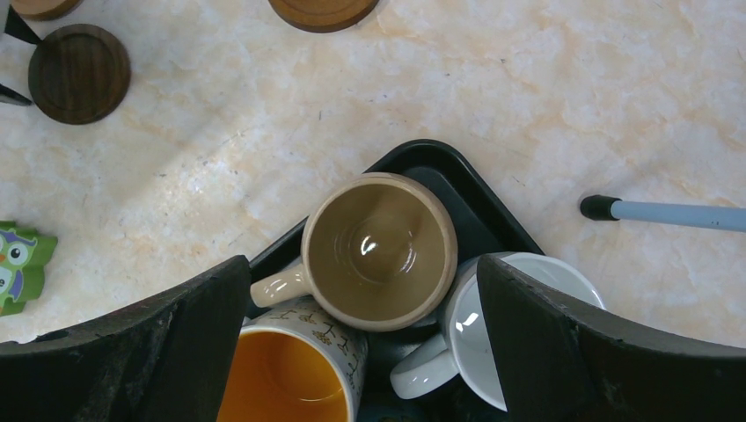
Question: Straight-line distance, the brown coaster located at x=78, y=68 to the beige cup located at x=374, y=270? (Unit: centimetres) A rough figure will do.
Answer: Roughly 31 cm

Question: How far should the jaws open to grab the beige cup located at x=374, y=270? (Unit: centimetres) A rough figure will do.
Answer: Roughly 9 cm

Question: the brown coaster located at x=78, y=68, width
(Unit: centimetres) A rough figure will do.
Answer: Roughly 9 cm

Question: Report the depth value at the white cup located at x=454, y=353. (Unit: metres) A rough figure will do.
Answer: Roughly 0.21 m

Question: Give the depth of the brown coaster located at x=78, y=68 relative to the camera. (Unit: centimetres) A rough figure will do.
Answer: Roughly 33 cm

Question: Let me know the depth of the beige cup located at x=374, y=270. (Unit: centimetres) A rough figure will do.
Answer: Roughly 29 cm

